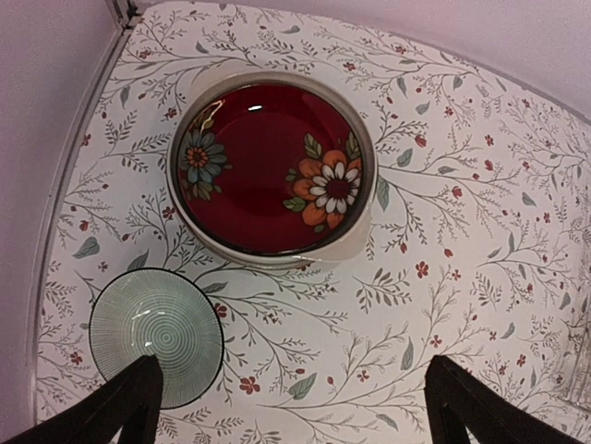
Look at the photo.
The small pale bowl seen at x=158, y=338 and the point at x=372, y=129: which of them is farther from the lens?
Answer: The point at x=372, y=129 is more distant.
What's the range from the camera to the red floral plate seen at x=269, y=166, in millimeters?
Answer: Estimated at 268 millimeters.
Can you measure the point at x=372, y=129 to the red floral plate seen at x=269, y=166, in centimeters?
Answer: 14.3 centimeters or so.
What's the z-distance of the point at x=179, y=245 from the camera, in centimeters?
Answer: Close to 28.6 centimeters.
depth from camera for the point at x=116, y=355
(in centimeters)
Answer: Roughly 21.8 centimeters from the viewpoint.
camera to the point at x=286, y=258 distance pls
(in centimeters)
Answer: Its depth is about 24.2 centimeters.
